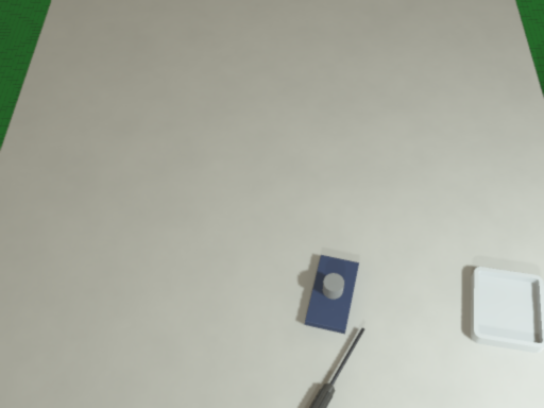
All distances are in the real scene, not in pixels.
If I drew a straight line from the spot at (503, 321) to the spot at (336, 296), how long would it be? ~20.3 centimetres
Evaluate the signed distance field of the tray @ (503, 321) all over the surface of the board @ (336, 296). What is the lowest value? ~14.2 centimetres
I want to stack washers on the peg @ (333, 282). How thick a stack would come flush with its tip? ~2.0 centimetres
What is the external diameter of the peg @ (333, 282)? ~2.5 centimetres
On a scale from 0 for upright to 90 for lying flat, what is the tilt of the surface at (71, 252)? ~90°
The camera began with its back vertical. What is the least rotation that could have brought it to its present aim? ~55°
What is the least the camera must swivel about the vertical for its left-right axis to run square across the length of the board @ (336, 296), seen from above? ~14°
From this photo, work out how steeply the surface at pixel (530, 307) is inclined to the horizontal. ~0°
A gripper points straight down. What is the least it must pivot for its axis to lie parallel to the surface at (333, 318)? ~90°
